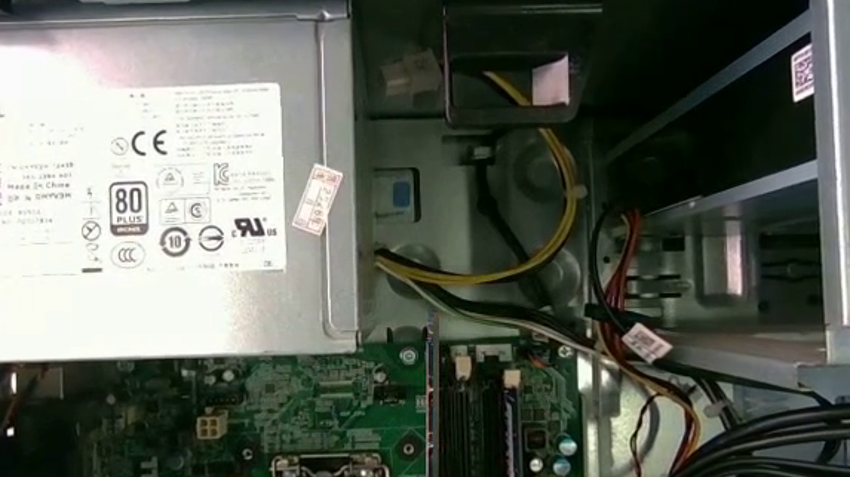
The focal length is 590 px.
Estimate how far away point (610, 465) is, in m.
0.278
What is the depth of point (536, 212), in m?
0.284
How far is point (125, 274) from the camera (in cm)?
13.2
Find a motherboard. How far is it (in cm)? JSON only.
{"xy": [229, 471], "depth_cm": 27.1}
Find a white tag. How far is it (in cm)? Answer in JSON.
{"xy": [321, 190], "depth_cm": 13.2}
